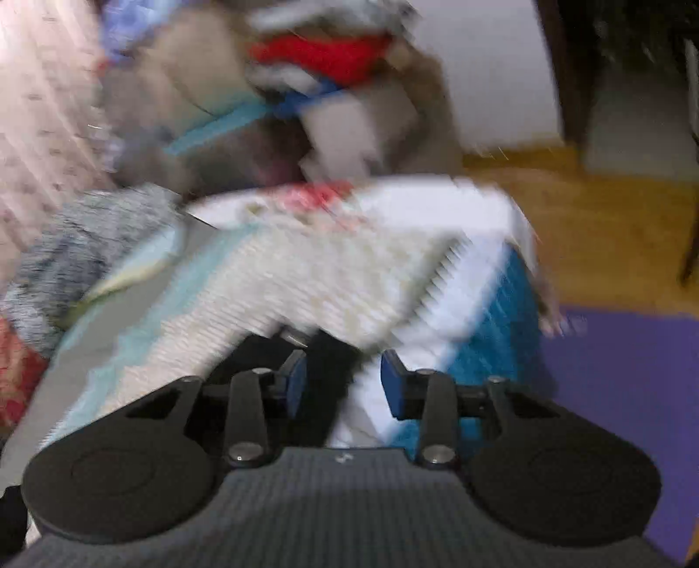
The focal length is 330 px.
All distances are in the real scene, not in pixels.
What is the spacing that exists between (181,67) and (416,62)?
434 millimetres

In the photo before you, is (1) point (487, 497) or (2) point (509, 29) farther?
(2) point (509, 29)

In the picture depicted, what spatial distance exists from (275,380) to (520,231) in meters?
0.25

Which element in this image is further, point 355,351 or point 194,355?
point 194,355

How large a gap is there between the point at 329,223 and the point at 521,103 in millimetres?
1179

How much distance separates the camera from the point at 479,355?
181mm

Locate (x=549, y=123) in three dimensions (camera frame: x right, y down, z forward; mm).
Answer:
(824, -642, 1009)

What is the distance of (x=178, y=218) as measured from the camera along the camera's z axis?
59.1cm

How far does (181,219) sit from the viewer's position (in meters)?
0.58

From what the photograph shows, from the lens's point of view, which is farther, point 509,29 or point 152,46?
point 509,29

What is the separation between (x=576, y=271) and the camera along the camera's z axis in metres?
0.72

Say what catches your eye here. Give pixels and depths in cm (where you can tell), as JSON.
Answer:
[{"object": "purple mat", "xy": [633, 393]}, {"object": "black pants", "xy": [331, 354], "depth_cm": 21.9}, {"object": "wooden floor", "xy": [589, 227], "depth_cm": 79.4}]

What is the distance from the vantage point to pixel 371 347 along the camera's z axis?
0.21m

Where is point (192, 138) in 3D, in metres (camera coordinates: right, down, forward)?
(-0.331, -0.317, 0.613)

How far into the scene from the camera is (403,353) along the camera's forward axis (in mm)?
200

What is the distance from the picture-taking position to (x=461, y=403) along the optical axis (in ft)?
0.27

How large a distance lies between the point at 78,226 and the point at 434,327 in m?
0.80

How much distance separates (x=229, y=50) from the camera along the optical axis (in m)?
0.42
